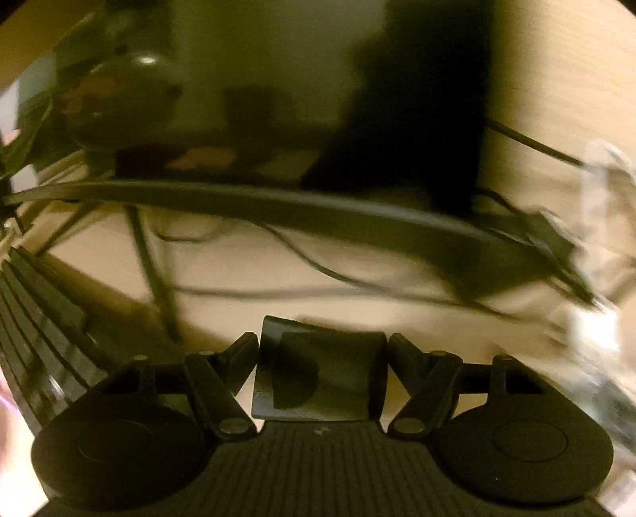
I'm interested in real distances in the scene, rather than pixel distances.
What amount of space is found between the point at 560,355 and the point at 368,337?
138 mm

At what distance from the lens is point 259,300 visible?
0.658ft

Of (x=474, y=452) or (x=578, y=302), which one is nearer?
(x=474, y=452)

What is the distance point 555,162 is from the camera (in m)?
0.167

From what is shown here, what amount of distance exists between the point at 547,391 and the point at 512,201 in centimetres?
18.4

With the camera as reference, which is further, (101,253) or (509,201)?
(101,253)

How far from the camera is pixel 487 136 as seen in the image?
18.1 centimetres

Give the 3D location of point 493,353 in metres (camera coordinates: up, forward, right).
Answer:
(-0.050, 0.153, 0.101)

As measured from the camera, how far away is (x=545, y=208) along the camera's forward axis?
0.632 feet

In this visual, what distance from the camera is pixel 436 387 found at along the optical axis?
0.072 meters

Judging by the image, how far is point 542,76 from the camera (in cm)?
12.9

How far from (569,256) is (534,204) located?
0.198 feet

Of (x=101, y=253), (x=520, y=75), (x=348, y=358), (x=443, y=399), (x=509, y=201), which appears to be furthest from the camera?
(x=101, y=253)

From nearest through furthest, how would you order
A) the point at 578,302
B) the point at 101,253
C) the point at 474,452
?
the point at 474,452, the point at 578,302, the point at 101,253

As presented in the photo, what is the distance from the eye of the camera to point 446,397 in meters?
0.067

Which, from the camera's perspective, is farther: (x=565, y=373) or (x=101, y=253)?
(x=101, y=253)

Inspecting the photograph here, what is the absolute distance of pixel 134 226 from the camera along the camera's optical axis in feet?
0.876

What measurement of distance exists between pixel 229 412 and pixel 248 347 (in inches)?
1.99

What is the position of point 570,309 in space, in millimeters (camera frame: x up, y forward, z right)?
(-29, 159, 178)

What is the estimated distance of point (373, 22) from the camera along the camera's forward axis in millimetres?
151

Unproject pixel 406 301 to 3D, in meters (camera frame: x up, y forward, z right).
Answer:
(-0.020, 0.186, 0.053)

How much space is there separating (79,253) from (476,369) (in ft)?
1.311

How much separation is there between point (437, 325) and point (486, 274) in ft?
0.150
